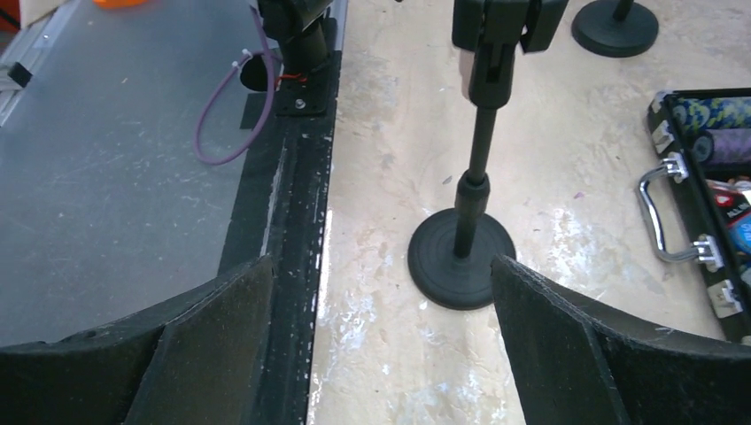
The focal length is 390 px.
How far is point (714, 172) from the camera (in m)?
0.39
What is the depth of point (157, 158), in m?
0.50
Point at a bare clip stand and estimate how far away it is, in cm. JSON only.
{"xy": [460, 238], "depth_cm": 34.7}
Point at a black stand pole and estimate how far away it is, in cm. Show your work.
Pixel: (616, 26)
Opposite edges: (572, 28), (658, 28)
Size in the image = 658 - 572 = 86 px
Physical size ≈ 10.9 cm
Distance = focal length × physical size / size in the image = 390 × 10.9 / 86 = 49.4 cm
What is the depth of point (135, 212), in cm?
46.3
